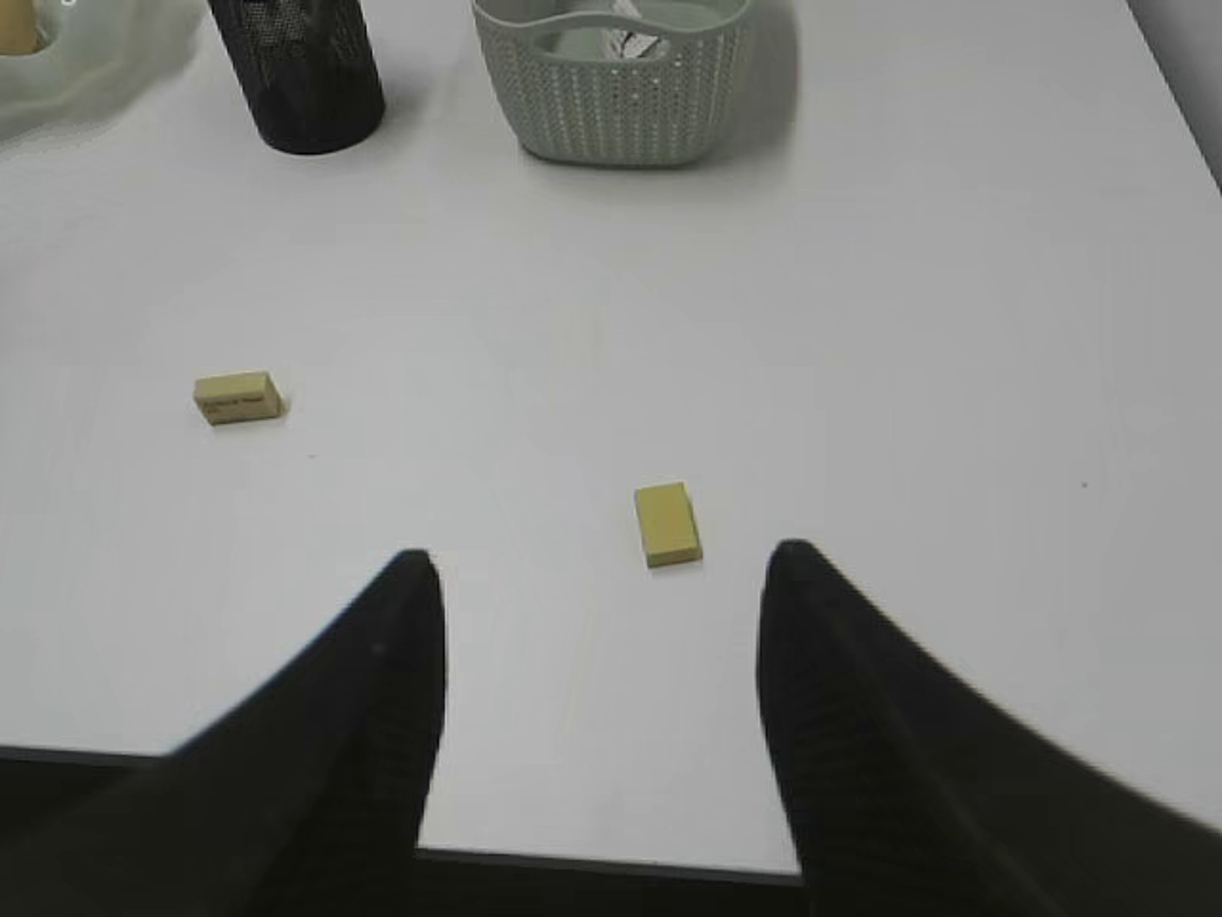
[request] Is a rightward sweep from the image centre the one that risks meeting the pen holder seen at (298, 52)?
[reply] no
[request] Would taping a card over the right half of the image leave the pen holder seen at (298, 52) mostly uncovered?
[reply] yes
